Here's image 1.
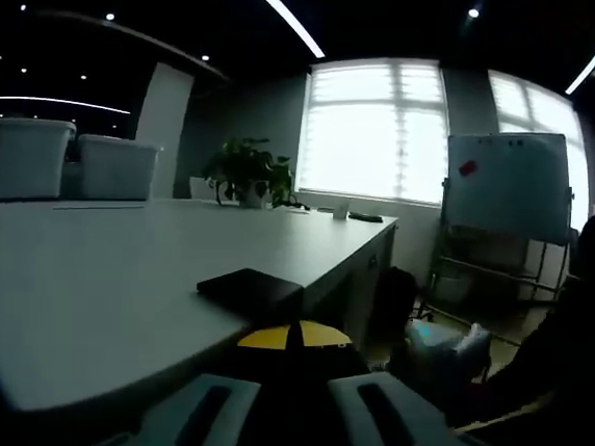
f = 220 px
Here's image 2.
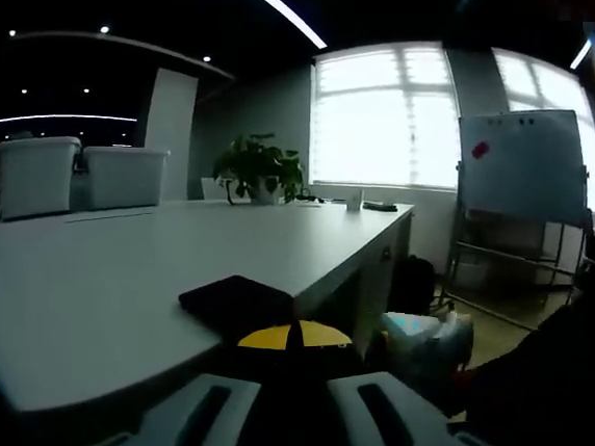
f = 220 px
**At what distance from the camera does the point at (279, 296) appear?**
4.8 in

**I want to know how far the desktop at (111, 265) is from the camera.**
6.1 in

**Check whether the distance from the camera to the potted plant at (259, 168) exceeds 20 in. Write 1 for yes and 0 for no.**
1

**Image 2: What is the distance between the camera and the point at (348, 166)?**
97.9 in

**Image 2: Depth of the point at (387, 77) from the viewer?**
79.4 in

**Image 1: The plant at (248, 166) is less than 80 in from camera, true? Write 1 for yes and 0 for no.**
1

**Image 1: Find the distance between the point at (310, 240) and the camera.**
13.4 in

